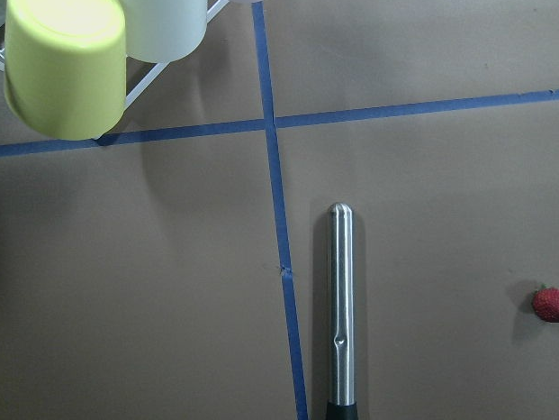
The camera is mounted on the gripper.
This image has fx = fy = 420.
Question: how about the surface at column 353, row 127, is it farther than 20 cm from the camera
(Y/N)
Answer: Y

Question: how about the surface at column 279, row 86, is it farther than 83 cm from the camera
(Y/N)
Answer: N

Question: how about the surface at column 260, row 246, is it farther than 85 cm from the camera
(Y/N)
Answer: N

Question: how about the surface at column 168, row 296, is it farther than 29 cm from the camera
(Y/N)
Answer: Y

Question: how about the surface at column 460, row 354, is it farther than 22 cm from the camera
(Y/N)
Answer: Y

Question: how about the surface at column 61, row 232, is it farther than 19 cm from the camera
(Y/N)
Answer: Y

